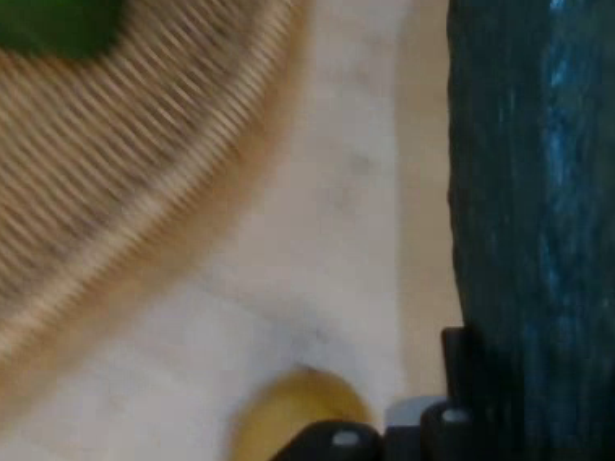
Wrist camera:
Give me the depth of the long dark green cucumber @ (x=544, y=133). 153 mm
How far does the camera sit from the small yellow-orange fruit @ (x=286, y=416)? 313 mm
Tell me the distance from the viewpoint to the wicker basket @ (x=46, y=215). 399 mm
What's the depth of the point at (x=185, y=180) in this frame? 315 mm
